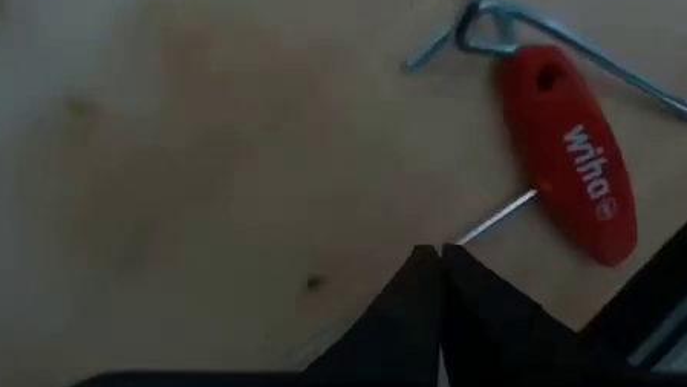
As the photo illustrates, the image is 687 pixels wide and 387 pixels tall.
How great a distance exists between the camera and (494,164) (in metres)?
0.141

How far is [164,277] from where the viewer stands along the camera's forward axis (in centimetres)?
12.6

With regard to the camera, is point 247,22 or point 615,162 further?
point 615,162

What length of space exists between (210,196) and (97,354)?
4.7cm

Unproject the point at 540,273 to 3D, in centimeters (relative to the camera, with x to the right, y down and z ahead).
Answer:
(6.3, 2.6, 15.6)

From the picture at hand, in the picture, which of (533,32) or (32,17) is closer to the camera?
(32,17)

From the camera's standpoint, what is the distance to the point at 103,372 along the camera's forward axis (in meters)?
0.129

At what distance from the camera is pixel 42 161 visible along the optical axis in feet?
0.370

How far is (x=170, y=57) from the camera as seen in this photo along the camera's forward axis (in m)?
0.113

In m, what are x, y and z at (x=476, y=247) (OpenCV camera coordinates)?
(0.040, 0.016, 0.147)

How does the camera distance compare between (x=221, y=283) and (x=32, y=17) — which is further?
(x=221, y=283)

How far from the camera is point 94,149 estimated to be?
11.5cm

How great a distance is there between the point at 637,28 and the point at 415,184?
0.083 metres

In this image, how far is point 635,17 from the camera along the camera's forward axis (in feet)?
0.460

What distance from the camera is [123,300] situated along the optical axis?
0.411 feet

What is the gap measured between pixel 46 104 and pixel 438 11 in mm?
92

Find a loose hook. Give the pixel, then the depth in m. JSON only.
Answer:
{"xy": [534, 16], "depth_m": 0.132}
